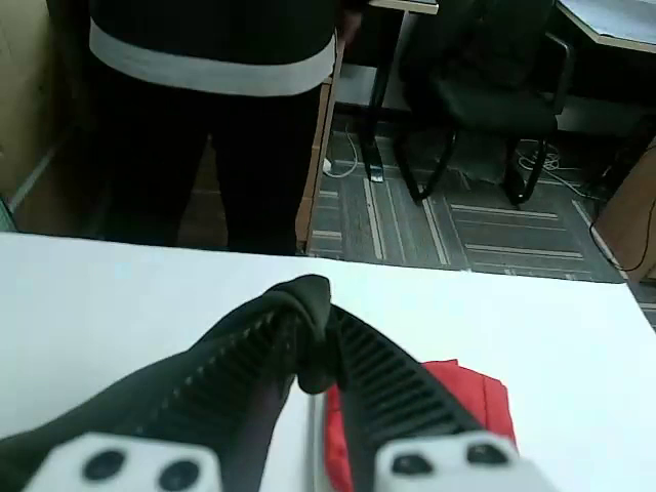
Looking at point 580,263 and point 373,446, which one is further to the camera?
point 580,263

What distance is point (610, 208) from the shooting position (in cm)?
196.2

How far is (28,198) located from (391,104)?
5.245 ft

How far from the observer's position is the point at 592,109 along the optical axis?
8.001 ft

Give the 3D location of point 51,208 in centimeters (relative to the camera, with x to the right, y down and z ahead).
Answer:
(-87.1, -11.5, 141.0)

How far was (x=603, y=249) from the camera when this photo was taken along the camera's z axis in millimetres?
1939

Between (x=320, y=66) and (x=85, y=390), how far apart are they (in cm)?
56.7

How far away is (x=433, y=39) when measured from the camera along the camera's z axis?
2019 millimetres

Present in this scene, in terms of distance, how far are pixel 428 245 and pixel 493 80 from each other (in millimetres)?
874

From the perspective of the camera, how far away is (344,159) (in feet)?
7.034

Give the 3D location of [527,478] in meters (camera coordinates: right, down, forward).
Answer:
(0.029, 0.035, 0.070)

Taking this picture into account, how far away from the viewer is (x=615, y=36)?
178.1cm

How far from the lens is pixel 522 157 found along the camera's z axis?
2.296 metres

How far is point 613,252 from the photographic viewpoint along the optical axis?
6.368 ft

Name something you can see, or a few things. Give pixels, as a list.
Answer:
- red shirt (461, 394)

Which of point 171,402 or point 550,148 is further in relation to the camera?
point 550,148

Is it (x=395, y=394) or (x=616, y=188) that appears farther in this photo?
(x=616, y=188)

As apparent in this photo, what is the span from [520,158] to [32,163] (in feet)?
6.644
